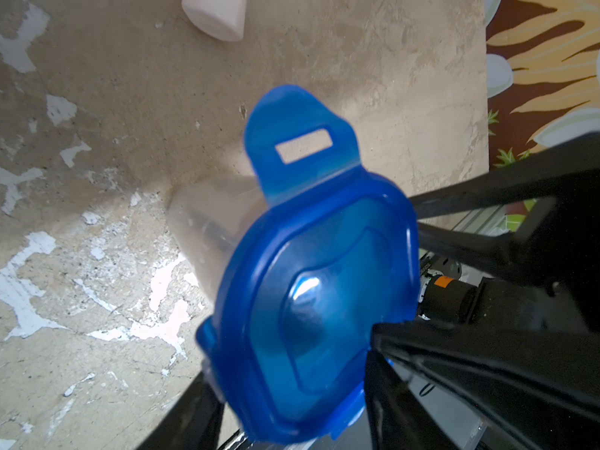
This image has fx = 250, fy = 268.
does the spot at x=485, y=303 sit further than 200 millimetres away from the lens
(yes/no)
Yes.
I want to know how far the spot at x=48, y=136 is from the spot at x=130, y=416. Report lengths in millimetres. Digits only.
188
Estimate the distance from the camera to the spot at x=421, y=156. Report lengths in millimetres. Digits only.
344
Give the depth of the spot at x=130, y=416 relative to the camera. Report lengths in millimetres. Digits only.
188
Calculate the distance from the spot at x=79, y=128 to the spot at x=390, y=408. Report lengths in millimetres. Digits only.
202
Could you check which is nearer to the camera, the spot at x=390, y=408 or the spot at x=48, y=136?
spot at x=390, y=408
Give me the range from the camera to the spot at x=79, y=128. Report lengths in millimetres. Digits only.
148
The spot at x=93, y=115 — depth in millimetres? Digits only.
150
